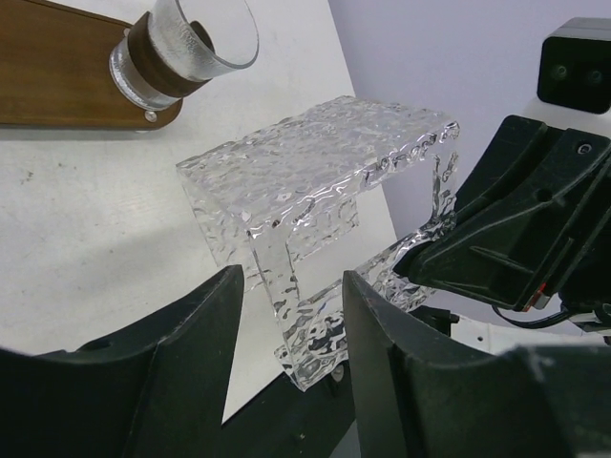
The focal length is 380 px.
Along the camera's depth axis, how much farther is pixel (310, 89) than pixel (604, 88)?
=> 43.9 cm
Estimate the camera's range to pixel (384, 213).
=> 77.6 cm
Taking pixel (341, 103) as the closer one, how much farther is pixel (402, 69)?
=> 55.9 cm
